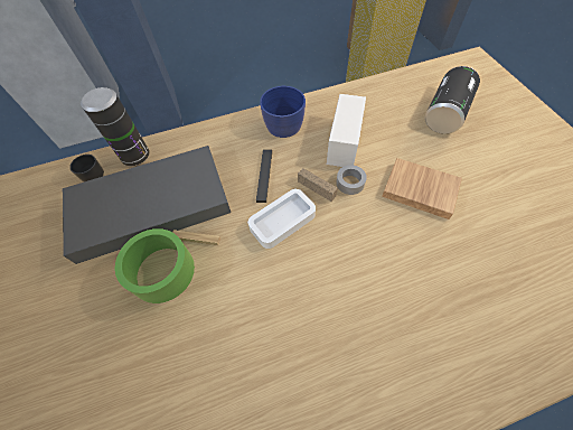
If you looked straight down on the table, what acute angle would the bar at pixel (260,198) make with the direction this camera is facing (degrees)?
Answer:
7
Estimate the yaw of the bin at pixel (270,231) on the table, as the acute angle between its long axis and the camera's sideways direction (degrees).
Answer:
38
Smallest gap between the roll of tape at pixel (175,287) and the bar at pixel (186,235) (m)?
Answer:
0.007
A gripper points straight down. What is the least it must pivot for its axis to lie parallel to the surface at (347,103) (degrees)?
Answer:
90
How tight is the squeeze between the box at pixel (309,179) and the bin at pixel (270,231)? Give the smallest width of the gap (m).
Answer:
0.023
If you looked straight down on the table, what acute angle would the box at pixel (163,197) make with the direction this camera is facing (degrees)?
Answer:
73
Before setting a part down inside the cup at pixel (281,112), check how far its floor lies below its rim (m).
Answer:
0.053
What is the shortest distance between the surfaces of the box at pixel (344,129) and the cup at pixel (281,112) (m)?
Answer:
0.056
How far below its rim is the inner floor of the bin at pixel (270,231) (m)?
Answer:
0.012
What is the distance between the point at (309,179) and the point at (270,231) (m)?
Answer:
0.108
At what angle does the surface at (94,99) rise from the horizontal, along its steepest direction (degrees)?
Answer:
0
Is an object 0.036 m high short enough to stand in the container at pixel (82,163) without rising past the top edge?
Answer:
no
